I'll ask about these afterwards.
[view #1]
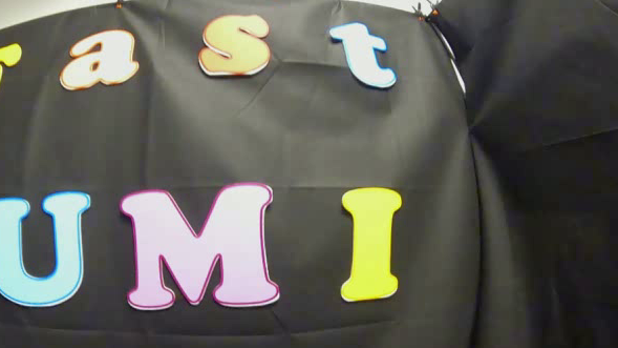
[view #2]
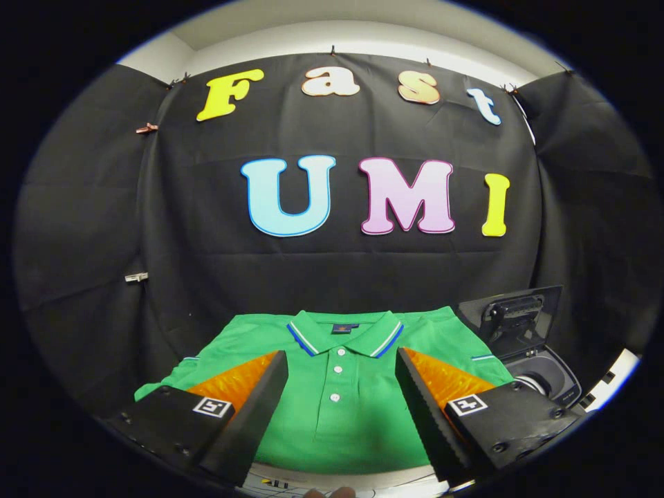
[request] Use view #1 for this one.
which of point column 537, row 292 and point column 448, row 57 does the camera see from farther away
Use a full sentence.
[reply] Measured from the camera, the farther of point column 537, row 292 and point column 448, row 57 is point column 448, row 57.
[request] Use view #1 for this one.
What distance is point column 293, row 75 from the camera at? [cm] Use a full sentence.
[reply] The distance from the camera to point column 293, row 75 is 86cm.
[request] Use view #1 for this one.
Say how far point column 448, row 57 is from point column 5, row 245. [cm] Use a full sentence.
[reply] In the real scene, point column 448, row 57 and point column 5, row 245 are separated by 141cm, point to point.
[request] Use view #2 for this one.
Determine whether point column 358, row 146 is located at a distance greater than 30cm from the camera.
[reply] Yes.
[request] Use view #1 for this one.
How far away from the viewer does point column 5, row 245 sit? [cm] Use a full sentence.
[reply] Point column 5, row 245 is at a depth of 57cm.
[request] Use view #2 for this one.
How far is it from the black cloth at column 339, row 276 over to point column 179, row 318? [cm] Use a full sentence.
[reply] In the real scene, the black cloth at column 339, row 276 and point column 179, row 318 are separated by 80cm, point to point.
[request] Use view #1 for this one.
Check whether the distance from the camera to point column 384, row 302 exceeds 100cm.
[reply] No.
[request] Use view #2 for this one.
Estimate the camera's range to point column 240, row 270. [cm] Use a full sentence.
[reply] The estimated depth of point column 240, row 270 from the camera is 84cm.
